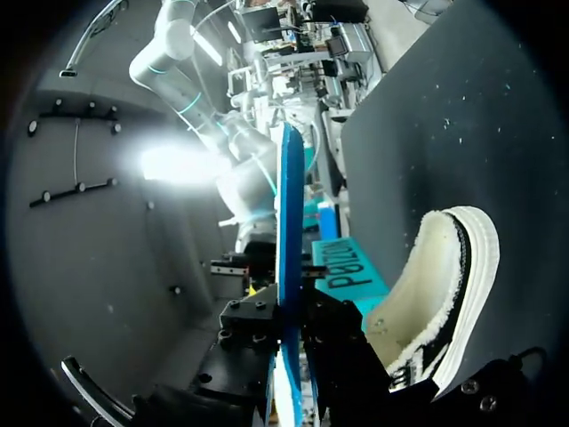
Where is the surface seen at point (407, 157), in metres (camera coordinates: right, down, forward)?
(0.162, -0.085, 0.214)

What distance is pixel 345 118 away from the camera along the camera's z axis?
3.832 feet

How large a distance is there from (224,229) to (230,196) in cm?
400.4

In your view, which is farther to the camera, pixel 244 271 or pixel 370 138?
pixel 370 138

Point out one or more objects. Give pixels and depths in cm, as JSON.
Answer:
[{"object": "shoe", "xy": [445, 286], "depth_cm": 11.8}, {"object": "insole", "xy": [286, 205], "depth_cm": 8.4}]

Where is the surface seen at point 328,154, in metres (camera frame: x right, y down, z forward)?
(0.257, -0.431, 1.194)

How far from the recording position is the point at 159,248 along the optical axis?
2.205 metres

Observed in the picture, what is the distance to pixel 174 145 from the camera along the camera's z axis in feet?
7.864

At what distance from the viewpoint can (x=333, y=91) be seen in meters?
2.421

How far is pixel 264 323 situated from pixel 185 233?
3249 mm

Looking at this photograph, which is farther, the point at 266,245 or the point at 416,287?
the point at 266,245

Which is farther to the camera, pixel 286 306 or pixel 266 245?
pixel 266 245

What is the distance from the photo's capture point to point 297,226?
8.8 cm

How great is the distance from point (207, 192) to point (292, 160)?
3787mm

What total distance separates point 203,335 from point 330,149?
132.51 inches

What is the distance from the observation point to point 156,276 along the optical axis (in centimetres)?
208.6

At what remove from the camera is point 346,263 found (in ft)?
1.627

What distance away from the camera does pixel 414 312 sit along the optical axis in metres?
0.144
